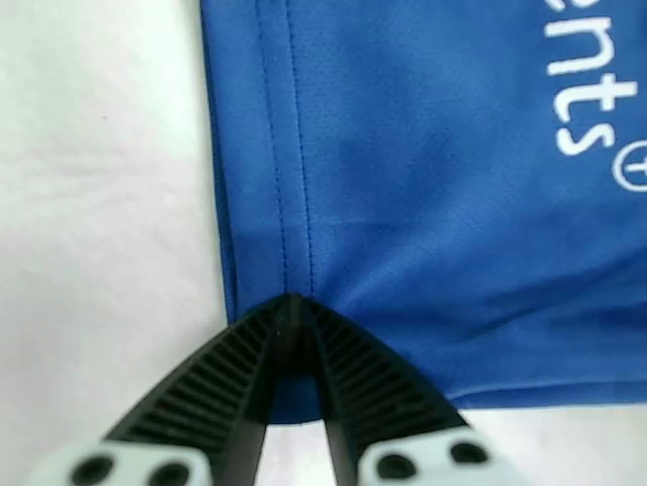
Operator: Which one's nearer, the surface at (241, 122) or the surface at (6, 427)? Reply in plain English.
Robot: In this photo, of the surface at (241, 122) and the surface at (6, 427), the one closer to the camera is the surface at (241, 122).
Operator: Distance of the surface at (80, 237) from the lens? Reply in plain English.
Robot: The surface at (80, 237) has a depth from the camera of 5.1 in.
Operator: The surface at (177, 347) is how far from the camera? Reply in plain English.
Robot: The surface at (177, 347) lies at roughly 5.2 in from the camera.
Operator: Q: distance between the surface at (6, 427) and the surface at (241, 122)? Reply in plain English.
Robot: Measured in 3D, the distance from the surface at (6, 427) to the surface at (241, 122) is 4.7 in.
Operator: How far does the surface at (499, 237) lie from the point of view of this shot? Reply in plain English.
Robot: Measured from the camera, the surface at (499, 237) is 4.6 in away.
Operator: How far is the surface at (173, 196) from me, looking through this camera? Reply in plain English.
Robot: The camera sees the surface at (173, 196) at a depth of 4.9 in.
